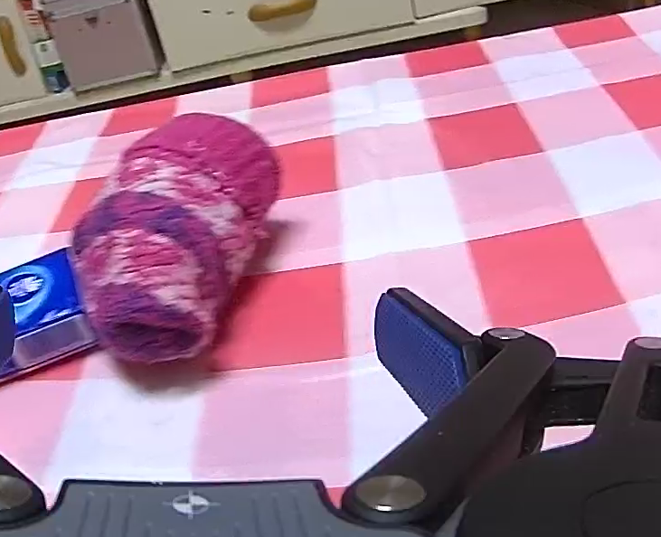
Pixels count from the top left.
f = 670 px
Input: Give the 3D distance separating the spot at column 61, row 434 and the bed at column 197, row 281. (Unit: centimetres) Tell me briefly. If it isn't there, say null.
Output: null
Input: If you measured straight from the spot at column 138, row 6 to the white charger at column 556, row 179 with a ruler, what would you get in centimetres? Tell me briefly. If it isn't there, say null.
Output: null
